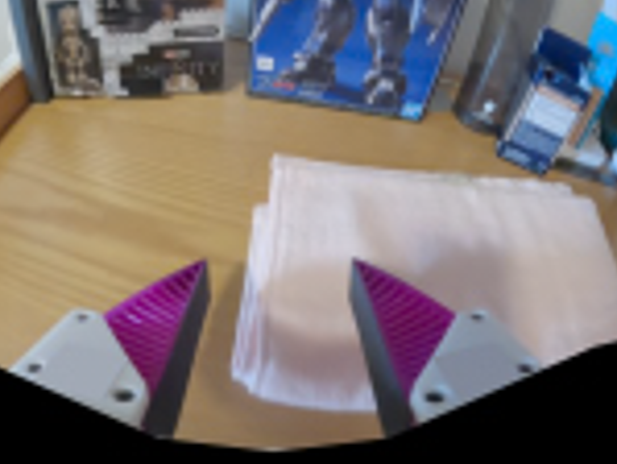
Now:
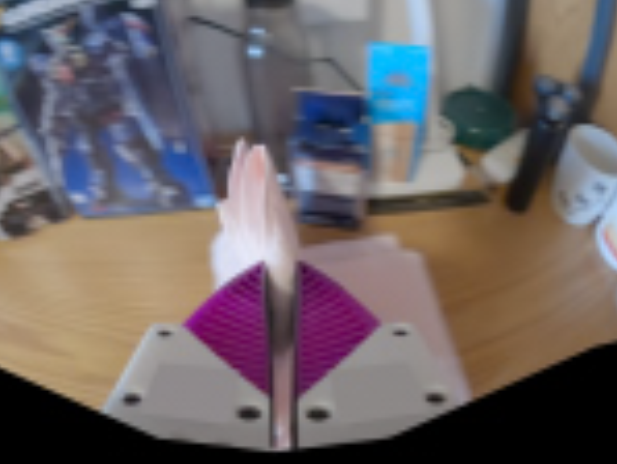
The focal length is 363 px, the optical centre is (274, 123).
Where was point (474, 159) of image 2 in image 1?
[610, 150]
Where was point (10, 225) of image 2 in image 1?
[135, 78]
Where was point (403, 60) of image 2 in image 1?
[614, 34]
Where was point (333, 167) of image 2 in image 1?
[562, 101]
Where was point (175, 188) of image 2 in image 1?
[395, 84]
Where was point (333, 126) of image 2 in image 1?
[562, 68]
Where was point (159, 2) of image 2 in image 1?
out of view
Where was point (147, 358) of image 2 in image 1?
on the gripper
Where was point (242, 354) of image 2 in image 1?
on the gripper
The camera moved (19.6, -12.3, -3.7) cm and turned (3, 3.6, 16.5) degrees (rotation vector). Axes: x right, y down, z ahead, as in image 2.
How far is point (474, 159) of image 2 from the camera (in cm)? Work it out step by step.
In image 1: (610, 150)
Lens distortion: too large to triangulate
Depth ≈ 42.5 cm
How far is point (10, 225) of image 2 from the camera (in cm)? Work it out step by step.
In image 1: (135, 78)
Lens distortion: too large to triangulate
Depth ≈ 38.2 cm
